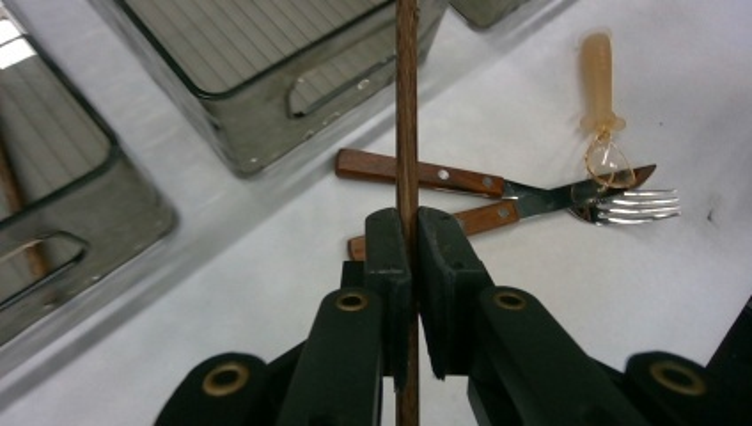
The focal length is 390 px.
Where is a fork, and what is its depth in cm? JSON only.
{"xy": [641, 206], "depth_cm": 24.4}
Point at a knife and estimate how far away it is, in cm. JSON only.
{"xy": [525, 201], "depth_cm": 22.7}
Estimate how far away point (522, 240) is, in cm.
22.6
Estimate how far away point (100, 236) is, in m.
0.156
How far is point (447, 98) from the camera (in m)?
0.253
